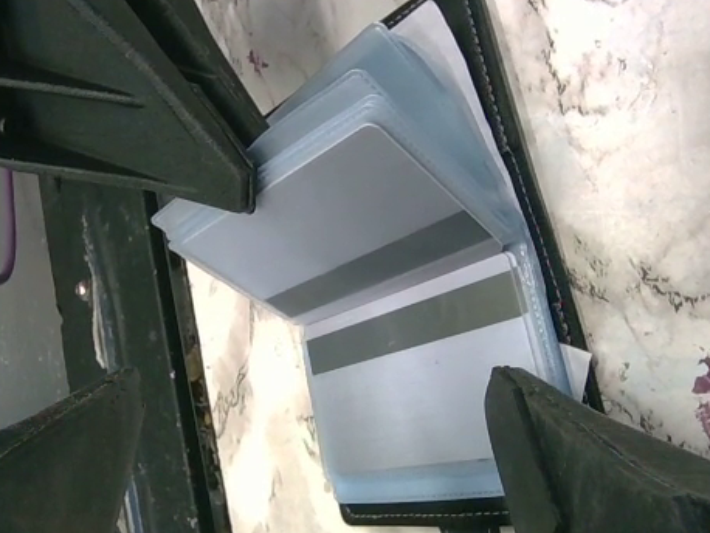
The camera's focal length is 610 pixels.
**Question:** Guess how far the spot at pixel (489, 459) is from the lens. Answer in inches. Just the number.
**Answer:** 6.6

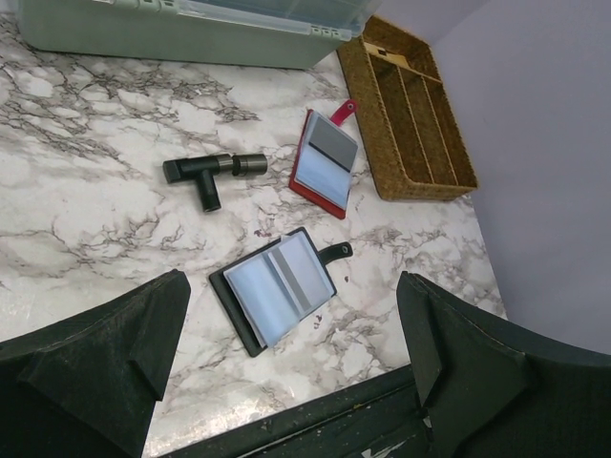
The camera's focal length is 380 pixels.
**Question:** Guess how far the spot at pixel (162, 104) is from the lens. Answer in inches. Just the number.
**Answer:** 17.3

